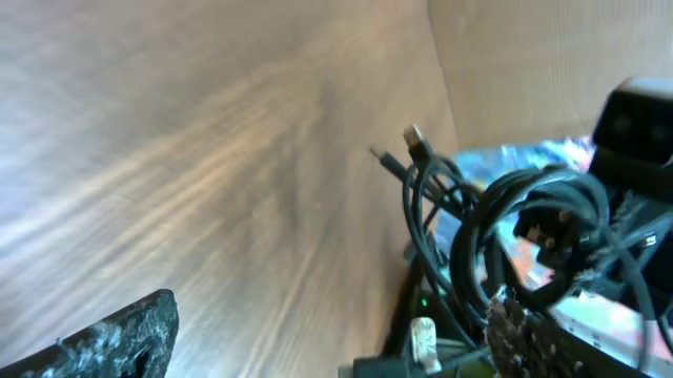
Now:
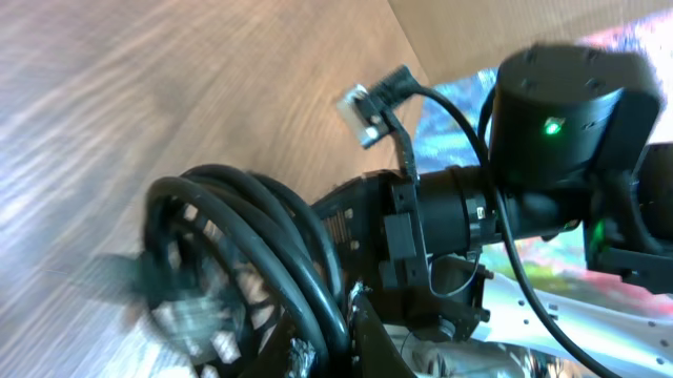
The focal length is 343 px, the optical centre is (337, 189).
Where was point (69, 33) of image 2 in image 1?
[288, 28]
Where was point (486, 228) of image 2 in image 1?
moved
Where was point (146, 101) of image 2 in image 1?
[316, 92]
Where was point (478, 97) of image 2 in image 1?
[499, 168]
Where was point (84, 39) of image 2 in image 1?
[294, 35]
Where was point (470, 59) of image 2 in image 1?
[499, 134]
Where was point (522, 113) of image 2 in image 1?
moved
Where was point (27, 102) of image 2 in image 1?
[262, 67]
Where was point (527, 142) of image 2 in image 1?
moved
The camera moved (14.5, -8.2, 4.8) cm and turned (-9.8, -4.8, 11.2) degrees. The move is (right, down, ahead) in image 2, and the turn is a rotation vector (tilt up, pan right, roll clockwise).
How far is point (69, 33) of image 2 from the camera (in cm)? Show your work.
Match in image 1: (288, 28)
Lens distortion: small
With the camera's turn undone = (288, 28) rotated by (9.8, 4.8, -11.2) degrees = (275, -36)
Shift in x = 275 − 69 = 206 px
Pixels from centre = 275 − 337 = -62 px
Depth = (focal length × move right − pixels from centre × move ahead) ÷ shift = (343 × 14.5 − (-62) × 4.8) ÷ 206 = (4973.5 − (-297.6)) ÷ 206 = 5271.1 ÷ 206 = 25.6 cm
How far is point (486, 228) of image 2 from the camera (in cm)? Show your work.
Match in image 1: it moved, so can't triangulate
Depth by eye ≈ 21.7 cm
